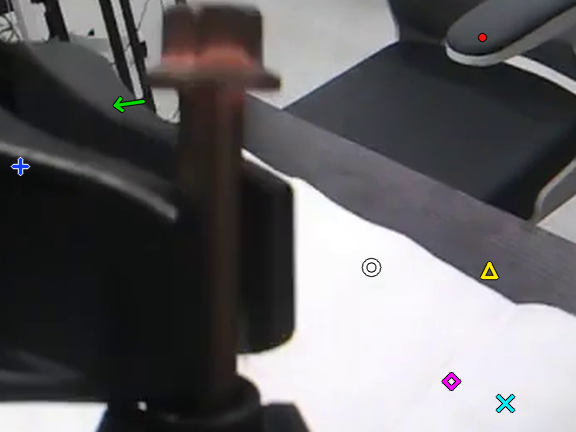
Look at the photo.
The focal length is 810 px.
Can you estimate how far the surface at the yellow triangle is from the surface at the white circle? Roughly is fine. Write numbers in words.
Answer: Seven centimetres.
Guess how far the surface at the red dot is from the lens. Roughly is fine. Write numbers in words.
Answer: Eighty-four centimetres.
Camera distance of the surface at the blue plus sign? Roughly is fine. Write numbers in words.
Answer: Eleven centimetres.
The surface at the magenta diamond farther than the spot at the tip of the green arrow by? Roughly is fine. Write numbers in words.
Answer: Thirty-one centimetres.
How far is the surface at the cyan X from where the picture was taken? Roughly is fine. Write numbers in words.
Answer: Forty-four centimetres.
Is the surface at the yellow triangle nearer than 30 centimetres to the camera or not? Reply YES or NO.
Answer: NO.
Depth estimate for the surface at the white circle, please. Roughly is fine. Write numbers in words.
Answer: Fifty-four centimetres.
